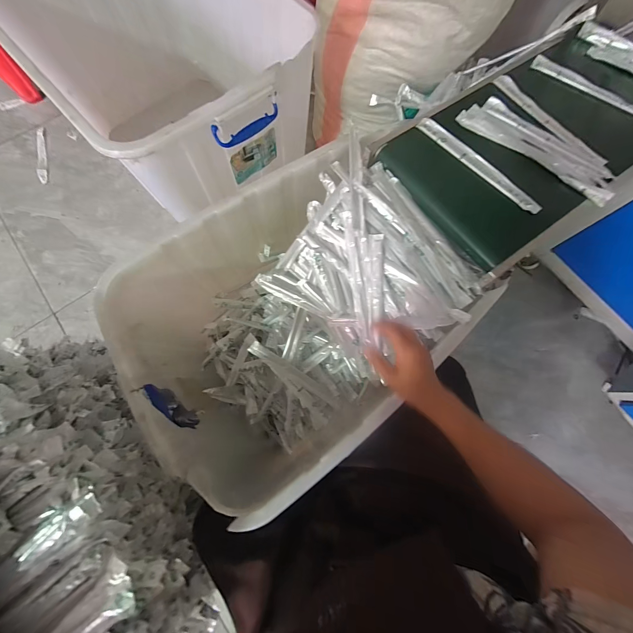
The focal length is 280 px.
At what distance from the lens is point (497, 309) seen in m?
0.95

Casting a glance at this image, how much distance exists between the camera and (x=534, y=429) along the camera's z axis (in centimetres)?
85.7

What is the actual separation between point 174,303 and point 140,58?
0.97 metres

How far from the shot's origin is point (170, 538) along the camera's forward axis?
0.42 meters

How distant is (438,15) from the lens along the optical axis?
2.025 feet

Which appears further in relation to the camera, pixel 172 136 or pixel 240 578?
pixel 172 136

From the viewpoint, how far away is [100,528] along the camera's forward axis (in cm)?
34.0

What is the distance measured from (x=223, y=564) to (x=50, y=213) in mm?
1288

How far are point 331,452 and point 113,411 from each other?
44.9 cm

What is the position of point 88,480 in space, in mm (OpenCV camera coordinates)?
(-313, 226, 379)

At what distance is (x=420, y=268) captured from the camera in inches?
20.59

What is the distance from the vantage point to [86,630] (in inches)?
11.71

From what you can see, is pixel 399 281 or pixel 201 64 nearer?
pixel 399 281

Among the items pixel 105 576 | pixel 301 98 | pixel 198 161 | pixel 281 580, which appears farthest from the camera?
pixel 301 98

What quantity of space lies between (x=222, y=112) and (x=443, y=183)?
471 mm

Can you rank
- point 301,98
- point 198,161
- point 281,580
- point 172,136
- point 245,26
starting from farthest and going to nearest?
point 245,26 > point 301,98 > point 198,161 > point 172,136 > point 281,580

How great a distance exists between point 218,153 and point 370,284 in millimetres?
488

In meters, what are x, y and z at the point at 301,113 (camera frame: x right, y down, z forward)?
(-0.041, -0.568, 0.767)

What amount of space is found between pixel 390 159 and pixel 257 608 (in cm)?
77.4

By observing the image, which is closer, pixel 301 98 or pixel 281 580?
pixel 281 580

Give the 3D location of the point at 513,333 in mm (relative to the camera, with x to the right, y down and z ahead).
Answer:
(661, 56, 922)

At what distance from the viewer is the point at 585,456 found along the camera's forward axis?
842mm

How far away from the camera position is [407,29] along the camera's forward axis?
662mm
